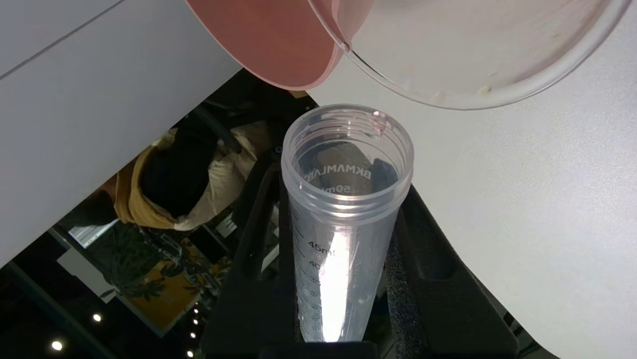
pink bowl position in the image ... (265, 32)
